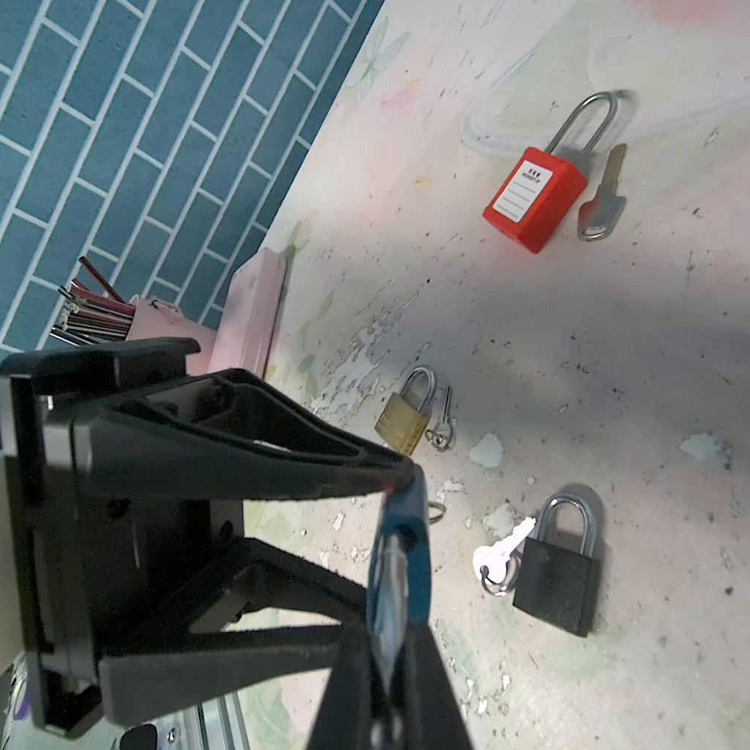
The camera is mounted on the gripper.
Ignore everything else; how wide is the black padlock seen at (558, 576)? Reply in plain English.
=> About 3.2 cm.
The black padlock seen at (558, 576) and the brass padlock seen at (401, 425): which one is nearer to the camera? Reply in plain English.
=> Closer: the black padlock
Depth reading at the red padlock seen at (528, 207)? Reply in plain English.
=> About 27.6 cm.
